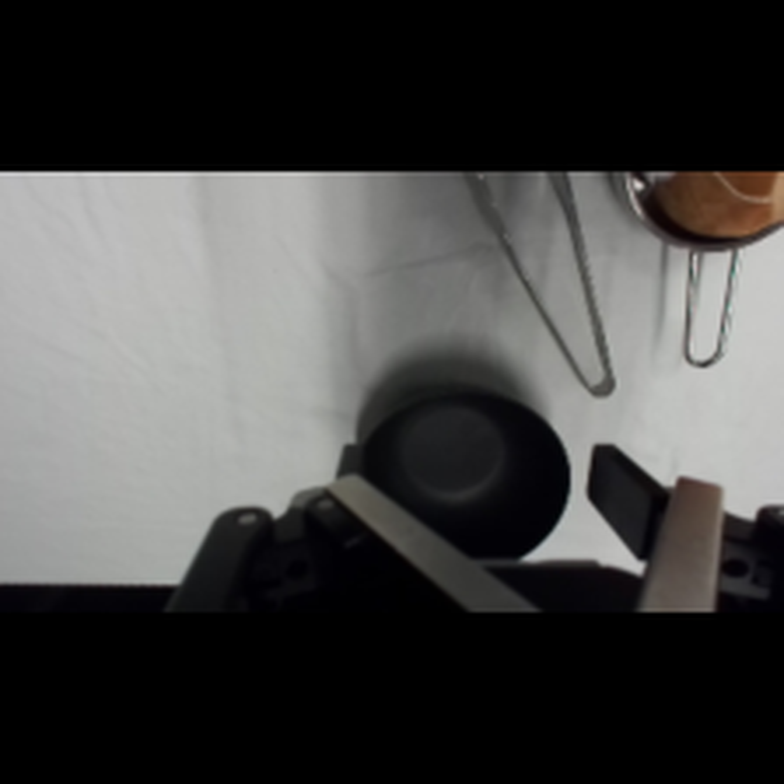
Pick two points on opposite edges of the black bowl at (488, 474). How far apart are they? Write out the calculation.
Physical size ≈ 15.8 cm
Edge pixels: (400, 411), (553, 522)
Size in pixels = sqrt((553 - 400)^2 + (522 - 411)^2) = 189 px
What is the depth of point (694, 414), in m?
0.374
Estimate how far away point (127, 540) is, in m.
0.448
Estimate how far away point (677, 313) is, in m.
0.341
